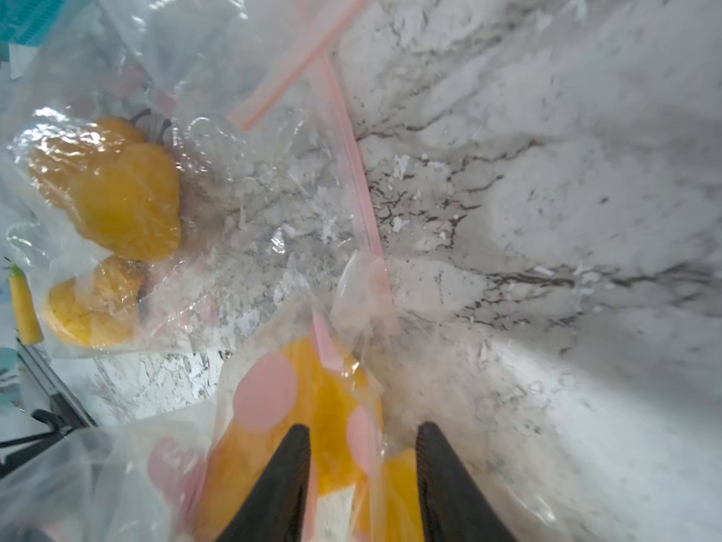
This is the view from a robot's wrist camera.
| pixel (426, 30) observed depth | 13.3cm. |
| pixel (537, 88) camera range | 11.5cm. |
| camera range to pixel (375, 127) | 14.9cm. |
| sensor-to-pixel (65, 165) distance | 19.7cm. |
